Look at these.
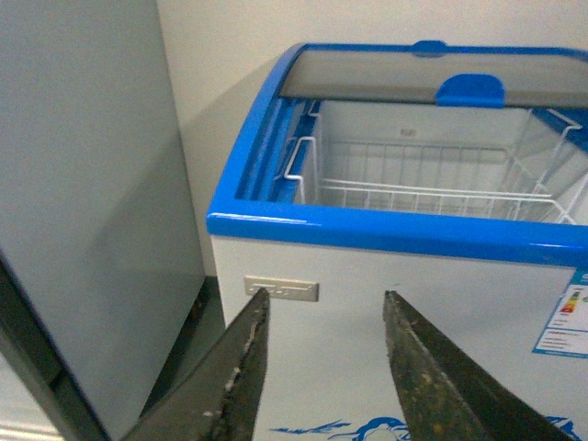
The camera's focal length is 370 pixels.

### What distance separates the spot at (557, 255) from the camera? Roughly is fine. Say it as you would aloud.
Two hundred eighty-seven millimetres

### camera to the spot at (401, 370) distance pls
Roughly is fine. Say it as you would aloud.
Eighty-seven millimetres

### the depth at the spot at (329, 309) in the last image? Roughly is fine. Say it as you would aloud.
Three hundred sixty-three millimetres

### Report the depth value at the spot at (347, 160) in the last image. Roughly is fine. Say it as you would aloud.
Eight hundred forty-five millimetres

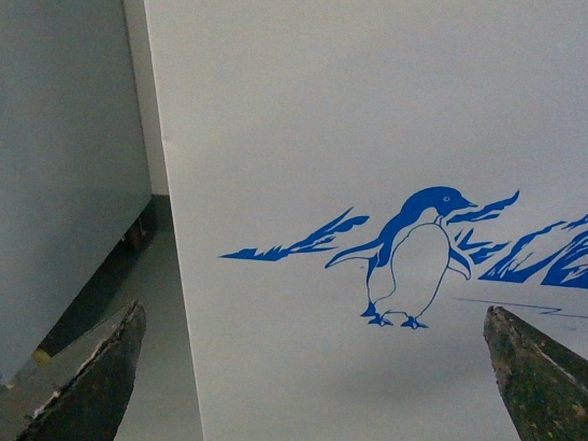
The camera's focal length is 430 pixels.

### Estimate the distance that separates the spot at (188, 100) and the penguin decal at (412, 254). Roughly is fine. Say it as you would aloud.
One hundred ninety-six millimetres

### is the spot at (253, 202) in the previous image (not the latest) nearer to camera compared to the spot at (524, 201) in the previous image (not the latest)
Yes

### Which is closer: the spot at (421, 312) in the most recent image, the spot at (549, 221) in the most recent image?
The spot at (549, 221) in the most recent image

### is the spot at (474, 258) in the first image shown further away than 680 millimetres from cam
No

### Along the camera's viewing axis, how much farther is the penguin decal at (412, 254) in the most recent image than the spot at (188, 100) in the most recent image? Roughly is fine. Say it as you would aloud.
Forty-seven millimetres

